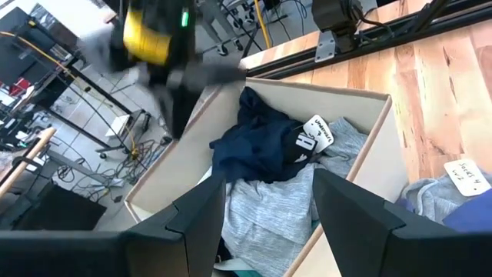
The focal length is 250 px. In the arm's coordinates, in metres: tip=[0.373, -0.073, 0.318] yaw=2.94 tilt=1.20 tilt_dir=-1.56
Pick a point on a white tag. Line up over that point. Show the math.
White tag: at (465, 174)
Where the gripper would land: below the picture
Offset right in the picture ≈ 0.162 m
Offset up in the picture ≈ 0.141 m
Picture right, in the arm's axes = (cos(yaw), sin(yaw)) = (cos(2.94), sin(2.94)) = (-0.980, 0.200)
Picture up, in the arm's axes = (-sin(yaw), cos(yaw)) = (-0.200, -0.980)
Move = offset right · picture right + offset up · picture up = 0.162 · (-0.980, 0.200) + 0.141 · (-0.200, -0.980) = (-0.187, -0.106) m
New position = tip + move = (0.373, -0.073) + (-0.187, -0.106) = (0.186, -0.179) m
Distance to move = √((-0.187)² + (-0.106)²) = 0.215 m
Lined up already (within 0.02 m)? 0.215 ≥ 0.02, so no
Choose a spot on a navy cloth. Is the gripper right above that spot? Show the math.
Navy cloth: at (250, 149)
Where the gripper would land: below the picture
Offset right in the picture ≈ -0.087 m
Offset up in the picture ≈ 0.180 m
Picture right, in the arm's axes = (cos(yaw), sin(yaw)) = (cos(2.94), sin(2.94)) = (-0.980, 0.200)
Picture up, in the arm's axes = (-sin(yaw), cos(yaw)) = (-0.200, -0.980)
Move = offset right · picture right + offset up · picture up = -0.087 · (-0.980, 0.200) + 0.180 · (-0.200, -0.980) = (0.049, -0.194) m
New position = tip + move = (0.373, -0.073) + (0.049, -0.194) = (0.422, -0.267) m
Distance to move = √(0.049² + (-0.194)²) = 0.200 m
Lined up (within 0.02 m)? 0.200 ≥ 0.02, so no
